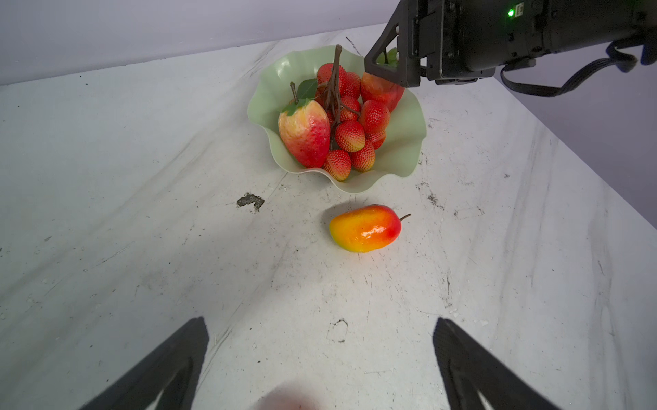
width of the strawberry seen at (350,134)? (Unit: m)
0.035 metres
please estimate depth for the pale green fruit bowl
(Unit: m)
0.302 metres
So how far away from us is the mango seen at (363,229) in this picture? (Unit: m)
0.248 metres
